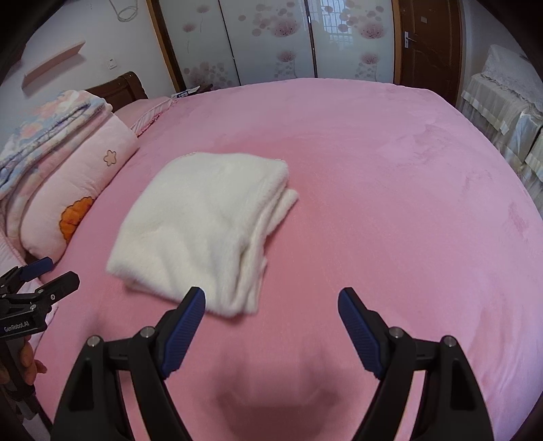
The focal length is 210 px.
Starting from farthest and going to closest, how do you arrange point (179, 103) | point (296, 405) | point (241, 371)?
point (179, 103), point (241, 371), point (296, 405)

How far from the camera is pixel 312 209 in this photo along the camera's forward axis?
13.02 inches

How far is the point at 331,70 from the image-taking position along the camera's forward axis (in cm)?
128.3

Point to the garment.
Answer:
(204,220)

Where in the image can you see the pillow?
(68, 190)

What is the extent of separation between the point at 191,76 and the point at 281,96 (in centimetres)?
151.0

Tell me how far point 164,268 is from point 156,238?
0.052m

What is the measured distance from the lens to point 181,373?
0.204 meters

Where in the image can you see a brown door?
(430,43)

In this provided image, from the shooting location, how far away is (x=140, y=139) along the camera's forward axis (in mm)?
793

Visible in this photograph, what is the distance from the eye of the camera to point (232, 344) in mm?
223

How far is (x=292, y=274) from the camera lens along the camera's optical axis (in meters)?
0.267

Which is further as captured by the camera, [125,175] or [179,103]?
[179,103]

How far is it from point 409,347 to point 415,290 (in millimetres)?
200

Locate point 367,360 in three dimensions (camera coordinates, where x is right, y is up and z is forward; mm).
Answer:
(44, -58, 74)

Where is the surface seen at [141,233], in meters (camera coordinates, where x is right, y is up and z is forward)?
(-0.201, 0.000, 0.276)

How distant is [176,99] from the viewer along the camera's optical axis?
112.5 cm

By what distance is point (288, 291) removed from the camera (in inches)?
9.97

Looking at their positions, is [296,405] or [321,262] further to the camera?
[321,262]

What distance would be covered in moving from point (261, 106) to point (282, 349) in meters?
0.780
